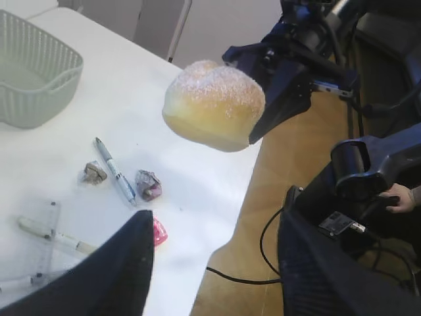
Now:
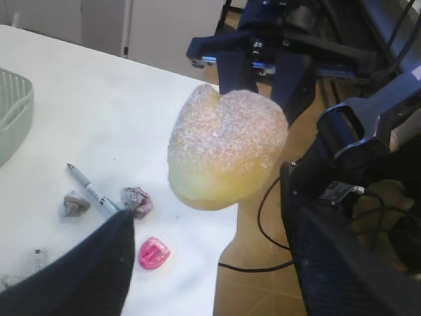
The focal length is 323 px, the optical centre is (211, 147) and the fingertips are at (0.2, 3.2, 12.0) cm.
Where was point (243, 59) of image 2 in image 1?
[256, 60]
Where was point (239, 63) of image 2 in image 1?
[252, 62]
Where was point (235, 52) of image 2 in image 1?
[251, 54]
